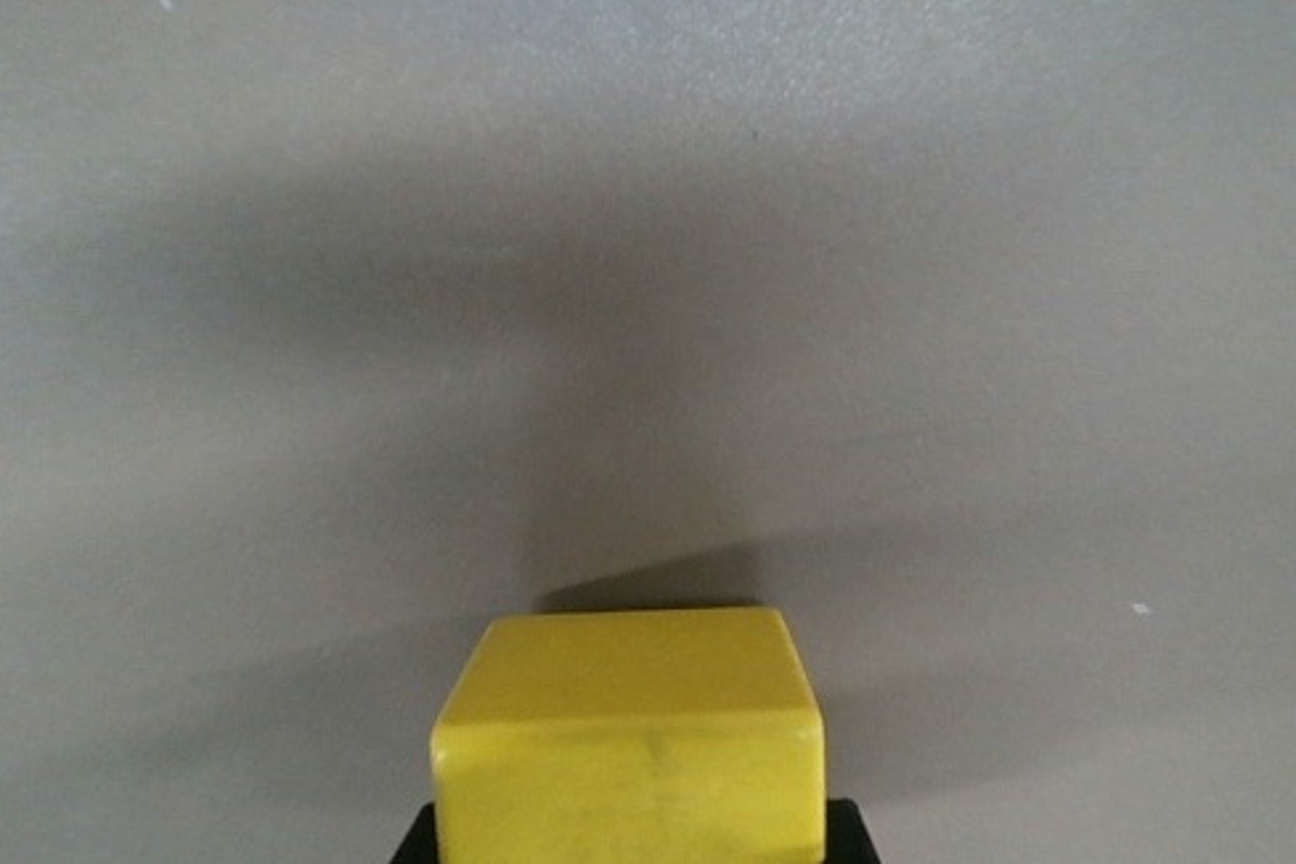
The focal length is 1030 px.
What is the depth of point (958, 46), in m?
0.16
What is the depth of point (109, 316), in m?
0.17
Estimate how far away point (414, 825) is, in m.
0.15
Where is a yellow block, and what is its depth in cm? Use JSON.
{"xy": [629, 761], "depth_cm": 13.5}
